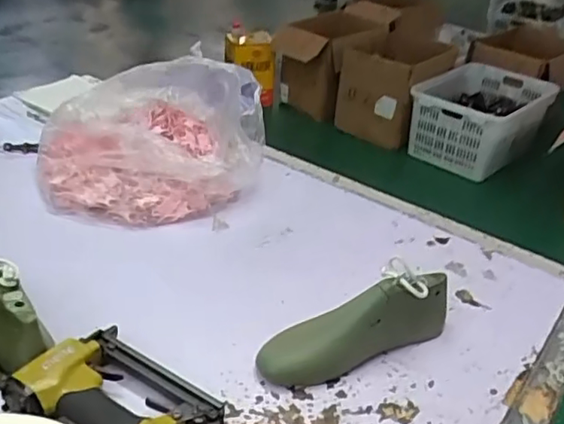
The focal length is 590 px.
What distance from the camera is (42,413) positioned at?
1.873ft

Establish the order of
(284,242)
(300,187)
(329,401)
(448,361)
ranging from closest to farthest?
(329,401), (448,361), (284,242), (300,187)

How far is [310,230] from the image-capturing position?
968 millimetres

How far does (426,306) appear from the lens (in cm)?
71.0

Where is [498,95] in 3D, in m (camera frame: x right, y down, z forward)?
(0.982, -0.529, 2.734)

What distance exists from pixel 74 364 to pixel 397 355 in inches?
14.72

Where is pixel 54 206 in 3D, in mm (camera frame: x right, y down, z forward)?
(-361, -8, 918)

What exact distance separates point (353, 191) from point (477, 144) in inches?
64.45

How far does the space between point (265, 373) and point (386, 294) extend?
16.8cm

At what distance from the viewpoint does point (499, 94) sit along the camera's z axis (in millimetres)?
2736

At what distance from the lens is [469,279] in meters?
0.850

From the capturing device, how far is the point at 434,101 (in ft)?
8.606

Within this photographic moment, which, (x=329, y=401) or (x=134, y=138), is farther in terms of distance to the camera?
(x=134, y=138)

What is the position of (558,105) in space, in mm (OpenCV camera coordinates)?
(1222, -473, 2684)

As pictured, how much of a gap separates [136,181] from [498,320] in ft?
1.856

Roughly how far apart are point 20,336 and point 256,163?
0.527 meters

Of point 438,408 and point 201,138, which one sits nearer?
point 438,408

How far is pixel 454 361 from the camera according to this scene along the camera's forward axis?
719 mm

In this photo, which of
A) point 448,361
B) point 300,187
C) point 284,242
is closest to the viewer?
point 448,361

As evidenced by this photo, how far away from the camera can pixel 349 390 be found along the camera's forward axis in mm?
667

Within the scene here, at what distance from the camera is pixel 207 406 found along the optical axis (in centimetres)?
60.1

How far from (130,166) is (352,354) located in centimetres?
47.7

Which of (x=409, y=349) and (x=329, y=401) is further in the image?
(x=409, y=349)
